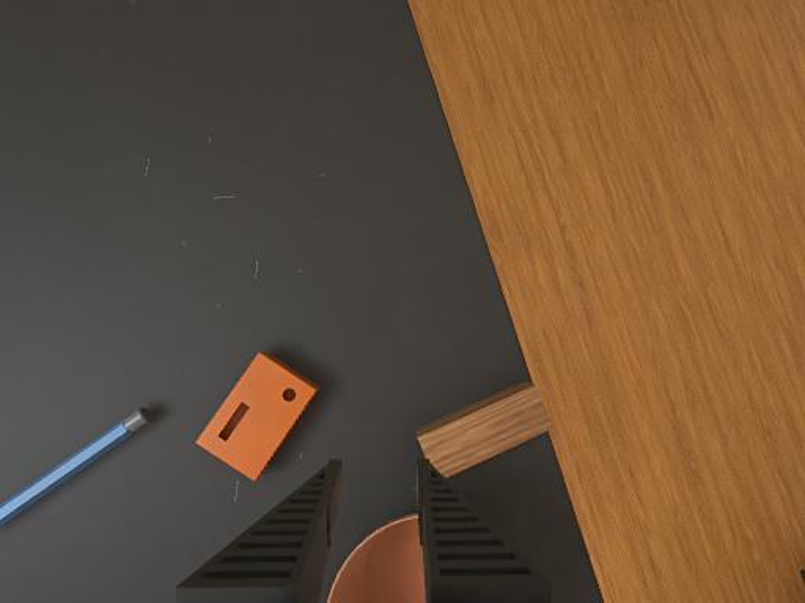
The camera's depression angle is 84 deg.
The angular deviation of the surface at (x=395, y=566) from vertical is 90 deg.
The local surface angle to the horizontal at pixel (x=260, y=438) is 0 deg.
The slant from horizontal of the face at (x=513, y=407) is 0 deg.
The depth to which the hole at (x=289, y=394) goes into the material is 0.8 centimeters.
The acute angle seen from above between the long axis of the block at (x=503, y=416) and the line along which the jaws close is 22 deg.
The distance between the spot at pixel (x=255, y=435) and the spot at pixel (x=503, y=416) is 15.2 centimeters.
